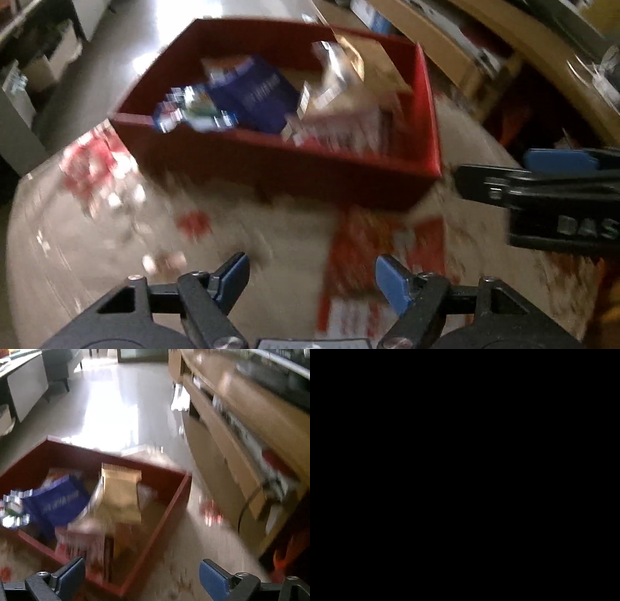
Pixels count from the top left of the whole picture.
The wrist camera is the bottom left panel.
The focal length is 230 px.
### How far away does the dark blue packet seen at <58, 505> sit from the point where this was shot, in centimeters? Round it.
Roughly 29 centimeters.

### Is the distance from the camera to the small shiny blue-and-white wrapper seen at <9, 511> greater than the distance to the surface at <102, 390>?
nope

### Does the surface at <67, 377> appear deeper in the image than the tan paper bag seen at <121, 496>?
yep

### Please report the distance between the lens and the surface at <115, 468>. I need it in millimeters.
Close to 340 millimeters.

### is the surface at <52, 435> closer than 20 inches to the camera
nope

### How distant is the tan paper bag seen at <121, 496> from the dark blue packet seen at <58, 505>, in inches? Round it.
4 inches or so.

